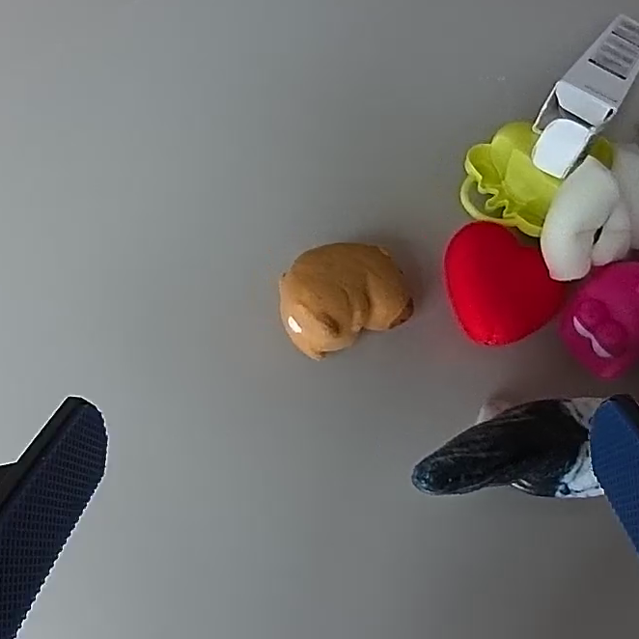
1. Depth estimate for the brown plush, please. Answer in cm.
19.3 cm.
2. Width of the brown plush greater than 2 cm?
Yes.
